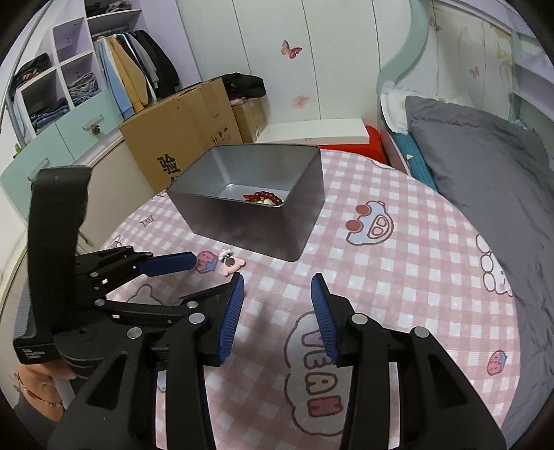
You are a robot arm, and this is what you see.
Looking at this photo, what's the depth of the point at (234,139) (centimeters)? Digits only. 96.6
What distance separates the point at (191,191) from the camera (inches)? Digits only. 9.4
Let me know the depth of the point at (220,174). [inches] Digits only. 11.0
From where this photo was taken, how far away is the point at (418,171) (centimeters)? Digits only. 65.7
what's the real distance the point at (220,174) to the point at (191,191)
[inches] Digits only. 2.2
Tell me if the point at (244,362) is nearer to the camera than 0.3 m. yes
